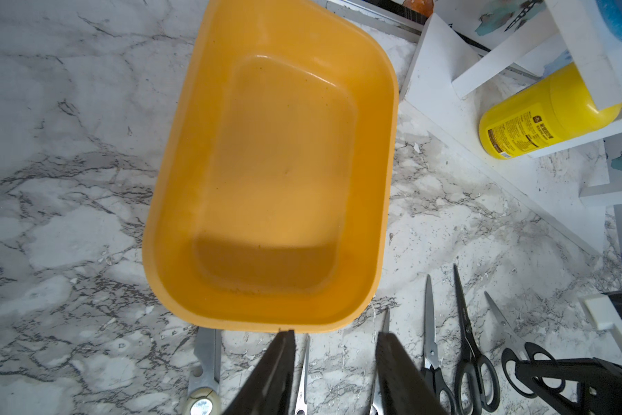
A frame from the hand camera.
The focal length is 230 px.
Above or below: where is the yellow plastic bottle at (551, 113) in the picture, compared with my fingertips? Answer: above
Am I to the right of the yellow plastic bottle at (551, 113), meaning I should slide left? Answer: nope
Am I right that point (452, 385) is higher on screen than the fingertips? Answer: nope
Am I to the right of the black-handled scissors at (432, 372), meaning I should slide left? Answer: nope
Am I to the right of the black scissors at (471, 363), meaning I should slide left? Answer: nope
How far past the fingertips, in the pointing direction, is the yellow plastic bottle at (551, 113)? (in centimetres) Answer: roughly 20.5cm
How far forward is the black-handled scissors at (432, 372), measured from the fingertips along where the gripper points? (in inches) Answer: roughly 4.0in
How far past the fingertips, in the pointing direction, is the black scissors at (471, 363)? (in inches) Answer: roughly 4.6in
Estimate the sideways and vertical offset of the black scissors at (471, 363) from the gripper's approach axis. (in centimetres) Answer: right by 17.2cm, then down by 20.4cm
